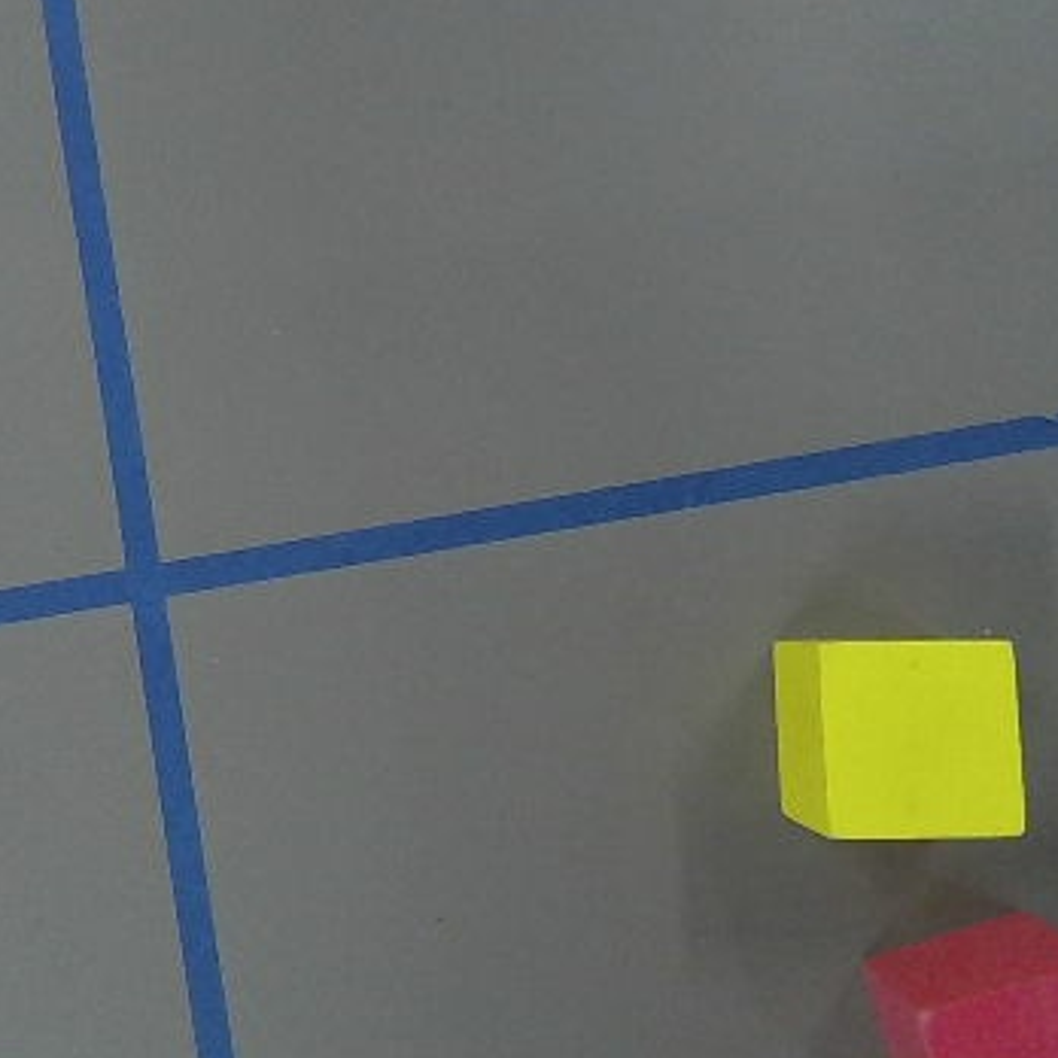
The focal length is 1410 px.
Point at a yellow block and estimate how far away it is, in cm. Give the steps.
Pixel: (895, 728)
Edge pixels: (899, 643), (899, 837)
Apparent size = 837 − 643 = 194 px
Real size ≈ 4.8 cm
Distance from the camera = focal length × real size / apparent size = 1410 × 4.8 / 194 = 34.9 cm
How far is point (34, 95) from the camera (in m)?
0.426
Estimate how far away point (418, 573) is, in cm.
41.3
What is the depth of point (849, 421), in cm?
41.3
